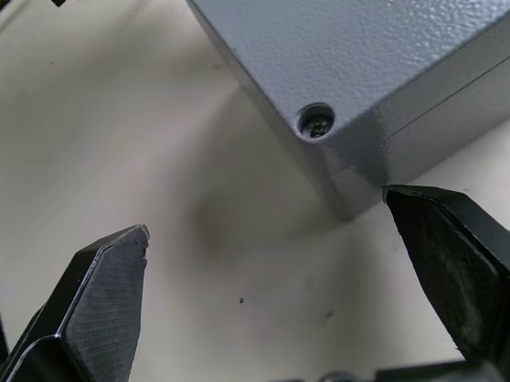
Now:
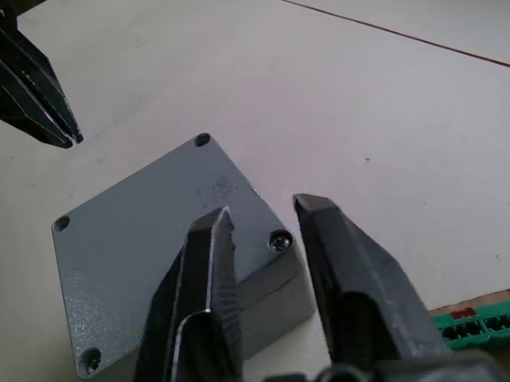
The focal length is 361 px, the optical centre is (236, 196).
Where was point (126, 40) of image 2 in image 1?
out of view
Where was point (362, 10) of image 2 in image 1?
out of view
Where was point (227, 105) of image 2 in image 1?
out of view
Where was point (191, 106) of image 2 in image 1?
out of view
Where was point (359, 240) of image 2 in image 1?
on the gripper
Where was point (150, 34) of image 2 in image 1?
out of view
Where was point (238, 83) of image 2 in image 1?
out of view
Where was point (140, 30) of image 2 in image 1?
out of view
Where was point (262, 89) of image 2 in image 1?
out of view
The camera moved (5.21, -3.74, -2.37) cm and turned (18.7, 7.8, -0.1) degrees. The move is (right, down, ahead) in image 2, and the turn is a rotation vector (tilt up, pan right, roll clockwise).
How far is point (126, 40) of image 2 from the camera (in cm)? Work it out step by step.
In image 1: out of view, so can't triangulate
Estimated depth ~ 36.2 cm
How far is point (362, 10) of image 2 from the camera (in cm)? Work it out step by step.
In image 1: out of view, so can't triangulate
Estimated depth ~ 27.5 cm
